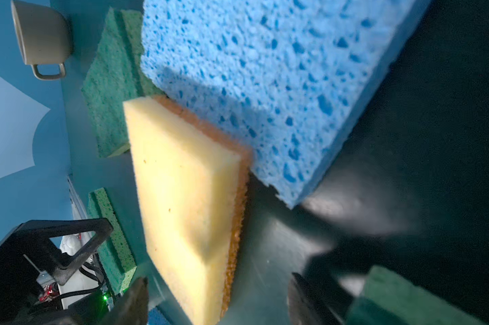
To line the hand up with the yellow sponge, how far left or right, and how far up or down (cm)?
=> 1.0 centimetres left; 2.9 centimetres up
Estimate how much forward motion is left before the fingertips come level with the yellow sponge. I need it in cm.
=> 1.5 centimetres
